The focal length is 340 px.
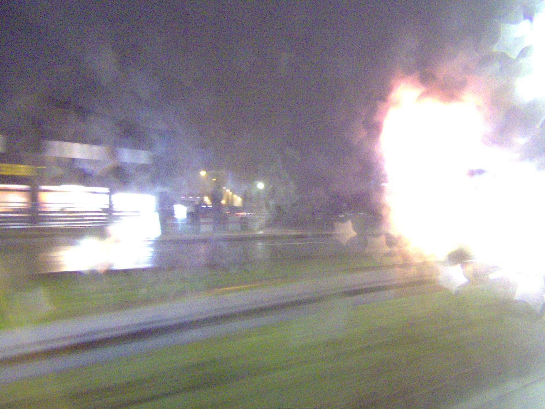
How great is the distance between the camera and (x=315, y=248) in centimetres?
1096

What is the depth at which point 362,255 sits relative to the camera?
865 centimetres

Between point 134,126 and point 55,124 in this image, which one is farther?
point 134,126

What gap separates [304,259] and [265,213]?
64.7 ft

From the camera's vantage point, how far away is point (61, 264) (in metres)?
7.64

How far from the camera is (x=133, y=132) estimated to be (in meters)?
25.8

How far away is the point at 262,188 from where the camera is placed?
30992 mm

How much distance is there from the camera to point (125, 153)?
83.9 feet

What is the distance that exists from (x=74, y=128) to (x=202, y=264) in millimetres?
21190

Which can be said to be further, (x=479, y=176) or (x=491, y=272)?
(x=479, y=176)

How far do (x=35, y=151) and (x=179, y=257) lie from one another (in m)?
19.1

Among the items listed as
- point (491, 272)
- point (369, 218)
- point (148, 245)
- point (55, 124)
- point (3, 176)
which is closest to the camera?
point (491, 272)

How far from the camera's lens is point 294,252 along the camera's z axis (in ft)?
28.7

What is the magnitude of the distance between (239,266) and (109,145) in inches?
844

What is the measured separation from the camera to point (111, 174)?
2483 centimetres

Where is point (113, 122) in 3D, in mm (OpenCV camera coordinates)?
(-11538, -5696, 24970)

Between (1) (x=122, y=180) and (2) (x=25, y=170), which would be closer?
(2) (x=25, y=170)

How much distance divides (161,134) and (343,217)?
3471cm

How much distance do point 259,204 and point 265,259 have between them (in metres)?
22.9

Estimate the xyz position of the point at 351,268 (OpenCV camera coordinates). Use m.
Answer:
(1.74, 1.36, 7.33)

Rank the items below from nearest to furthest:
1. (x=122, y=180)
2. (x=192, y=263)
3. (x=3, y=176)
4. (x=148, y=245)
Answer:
(x=192, y=263) < (x=148, y=245) < (x=3, y=176) < (x=122, y=180)

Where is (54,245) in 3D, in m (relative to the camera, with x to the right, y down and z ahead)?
(-6.58, 1.20, 10.43)

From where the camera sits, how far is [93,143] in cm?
2435
